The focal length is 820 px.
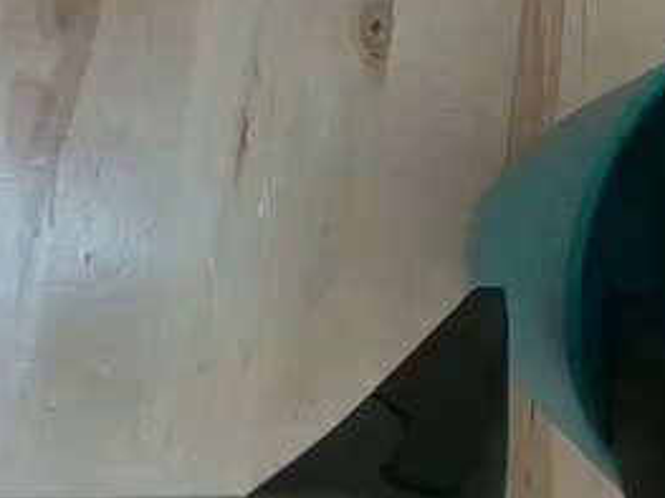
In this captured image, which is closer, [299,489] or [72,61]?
[299,489]

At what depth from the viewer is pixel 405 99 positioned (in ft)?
0.66

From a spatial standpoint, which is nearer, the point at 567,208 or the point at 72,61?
the point at 567,208

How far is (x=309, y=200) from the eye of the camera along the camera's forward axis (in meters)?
0.20

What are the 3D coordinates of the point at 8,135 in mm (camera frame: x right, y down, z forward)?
(-68, -25, 192)

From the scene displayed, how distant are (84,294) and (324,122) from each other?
6.5 centimetres

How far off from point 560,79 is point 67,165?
4.64 inches

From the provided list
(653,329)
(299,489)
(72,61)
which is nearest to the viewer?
(299,489)

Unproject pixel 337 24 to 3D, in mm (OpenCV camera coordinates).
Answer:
(1, -54, 198)

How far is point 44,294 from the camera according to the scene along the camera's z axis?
0.636ft

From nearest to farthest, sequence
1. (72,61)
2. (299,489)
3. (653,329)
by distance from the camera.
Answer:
(299,489)
(653,329)
(72,61)

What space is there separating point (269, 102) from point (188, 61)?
0.78 inches

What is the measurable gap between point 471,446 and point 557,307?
41 mm

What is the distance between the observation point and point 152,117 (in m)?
0.20

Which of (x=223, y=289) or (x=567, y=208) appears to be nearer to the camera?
(x=567, y=208)

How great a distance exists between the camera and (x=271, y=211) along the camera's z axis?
198 millimetres

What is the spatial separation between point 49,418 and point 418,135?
0.10 m

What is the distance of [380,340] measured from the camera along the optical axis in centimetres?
20.1

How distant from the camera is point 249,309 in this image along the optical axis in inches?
7.79

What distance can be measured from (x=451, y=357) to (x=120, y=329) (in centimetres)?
12.6

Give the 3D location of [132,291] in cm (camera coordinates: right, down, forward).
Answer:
(-4.3, 0.9, 19.5)

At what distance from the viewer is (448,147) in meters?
0.20

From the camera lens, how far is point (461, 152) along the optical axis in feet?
0.66
